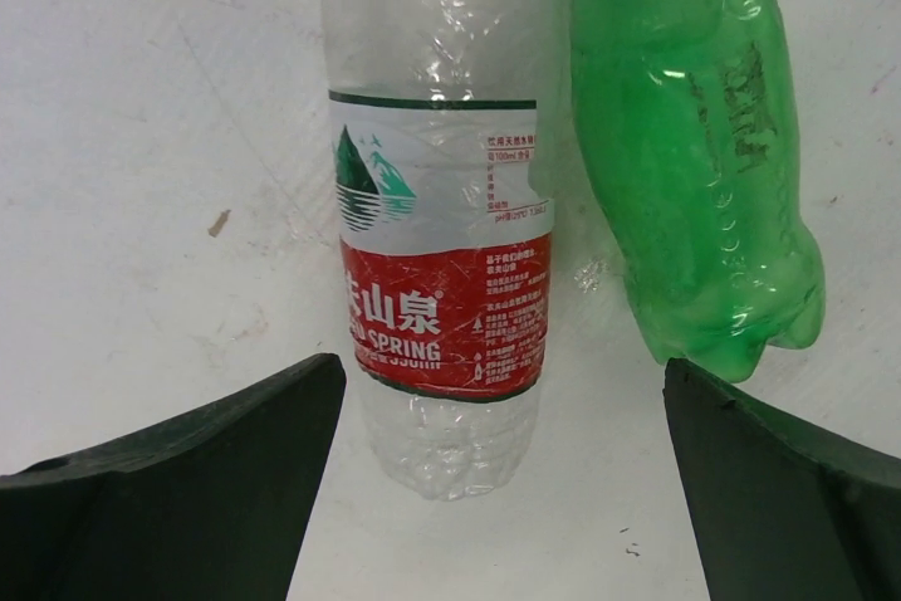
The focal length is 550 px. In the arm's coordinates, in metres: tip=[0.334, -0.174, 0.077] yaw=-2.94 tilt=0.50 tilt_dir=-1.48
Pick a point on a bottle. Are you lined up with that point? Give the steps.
Bottle: at (681, 59)
Going straight down, the gripper lands at: (501, 354)
Offset right in the image ≈ 0.044 m
Offset up in the image ≈ 0.079 m
Image right, in the arm's axes = (cos(yaw), sin(yaw)) = (cos(-2.94), sin(-2.94)) = (-0.980, -0.200)
Image up, in the arm's axes = (-sin(yaw), cos(yaw)) = (0.200, -0.980)
Move = offset right × image right + offset up × image up = 0.044 × (-0.980, -0.200) + 0.079 × (0.200, -0.980) = (-0.027, -0.086) m
Goal = tip + move = (0.334, -0.174) + (-0.027, -0.086) = (0.307, -0.260) m
Distance to move = √((-0.027)² + (-0.086)²) = 0.090 m
Lined up (within 0.02 m)? 0.090 ≥ 0.02, so no
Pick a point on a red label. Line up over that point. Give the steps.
Red label: at (447, 308)
Going straight down, the gripper lands at: (501, 354)
Offset right in the image ≈ -0.015 m
Offset up in the image ≈ 0.016 m
Image right, in the arm's axes = (cos(yaw), sin(yaw)) = (cos(-2.94), sin(-2.94)) = (-0.980, -0.200)
Image up, in the arm's axes = (-sin(yaw), cos(yaw)) = (0.200, -0.980)
Move = offset right × image right + offset up × image up = -0.015 × (-0.980, -0.200) + 0.016 × (0.200, -0.980) = (0.018, -0.013) m
Goal = tip + move = (0.334, -0.174) + (0.018, -0.013) = (0.352, -0.187) m
Distance to move = √(0.018² + (-0.013)²) = 0.022 m
Already lined up (within 0.02 m)? 0.022 ≥ 0.02, so no
